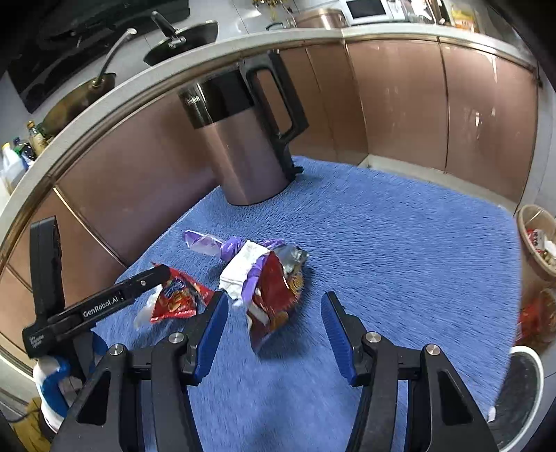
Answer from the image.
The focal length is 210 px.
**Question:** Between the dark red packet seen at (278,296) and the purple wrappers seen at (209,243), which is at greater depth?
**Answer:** The purple wrappers.

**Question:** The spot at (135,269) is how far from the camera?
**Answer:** ~378 mm.

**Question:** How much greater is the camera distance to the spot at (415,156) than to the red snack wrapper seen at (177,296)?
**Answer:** ~592 mm.

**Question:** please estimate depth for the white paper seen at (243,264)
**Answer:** ~250 mm.

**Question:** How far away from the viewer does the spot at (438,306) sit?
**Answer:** ~156 mm.

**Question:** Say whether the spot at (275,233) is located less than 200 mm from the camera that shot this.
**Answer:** No.

